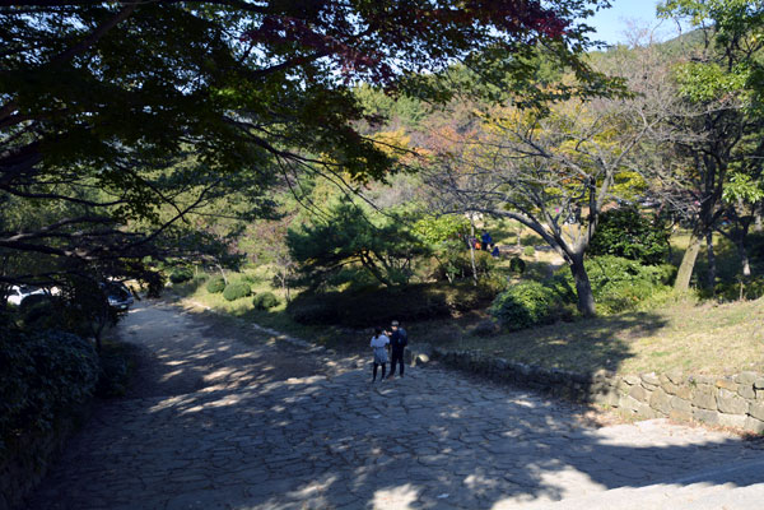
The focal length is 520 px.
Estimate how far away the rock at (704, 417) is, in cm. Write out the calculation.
Edges: (692, 415), (718, 419)
Actual span ≈ 37.6 cm
Span in pixels = √((718 − 692)² + (419 − 415)²) = 26 px
Depth = focal length × actual span ÷ span in pixels = 520 × 37.6 ÷ 26 = 752.0 cm
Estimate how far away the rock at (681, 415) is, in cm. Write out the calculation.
Edges: (669, 413), (692, 419)
Actual span ≈ 36.4 cm
Span in pixels = √((692 − 669)² + (419 − 413)²) = 24 px
Depth = focal length × actual span ÷ span in pixels = 520 × 36.4 ÷ 24 = 788.7 cm
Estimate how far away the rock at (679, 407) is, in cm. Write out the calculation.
Edges: (671, 406), (691, 406)
Actual span ≈ 31.6 cm
Span in pixels = 691 − 671 = 20 px
Depth = focal length × actual span ÷ span in pixels = 520 × 31.6 ÷ 20 = 821.6 cm
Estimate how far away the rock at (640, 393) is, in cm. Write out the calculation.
Edges: (629, 395), (649, 395)
Actual span ≈ 33.4 cm
Span in pixels = 649 − 629 = 20 px
Depth = focal length × actual span ÷ span in pixels = 520 × 33.4 ÷ 20 = 868.4 cm
